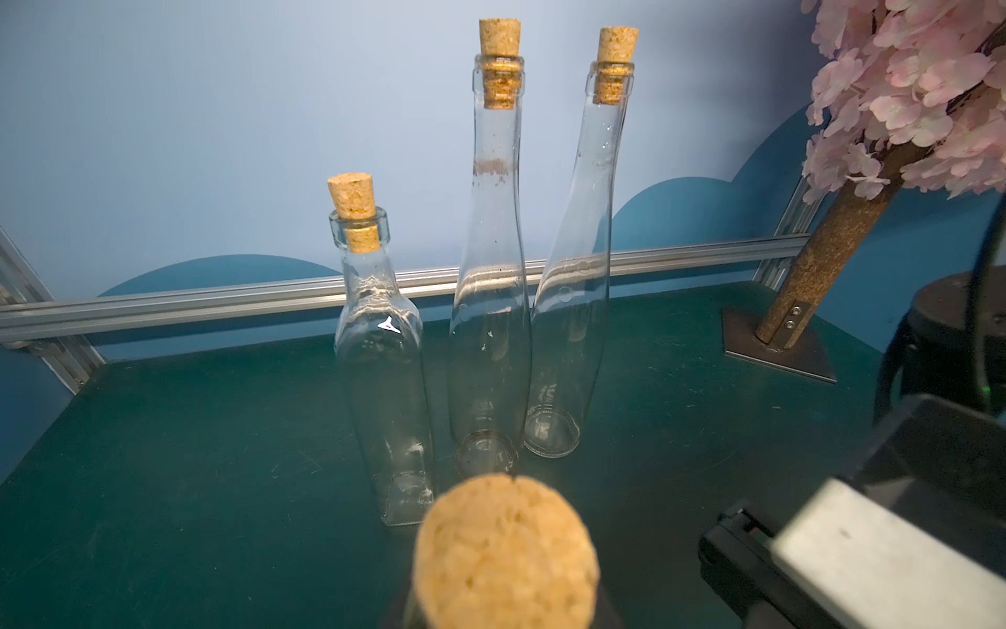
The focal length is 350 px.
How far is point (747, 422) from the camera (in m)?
0.435
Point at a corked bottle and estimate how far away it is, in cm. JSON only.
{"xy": [490, 317], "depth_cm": 24.7}
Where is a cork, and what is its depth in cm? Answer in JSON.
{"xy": [351, 186], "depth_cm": 17.6}
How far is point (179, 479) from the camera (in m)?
0.342
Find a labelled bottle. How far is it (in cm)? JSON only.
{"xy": [379, 333], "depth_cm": 20.7}
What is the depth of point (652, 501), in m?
0.349
